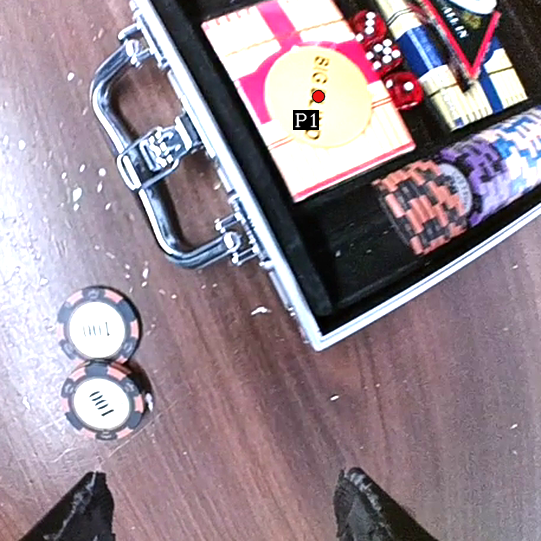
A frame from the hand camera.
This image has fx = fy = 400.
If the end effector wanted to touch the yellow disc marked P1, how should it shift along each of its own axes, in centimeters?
4.1 centimetres right; 9.5 centimetres up; 11.1 centimetres forward
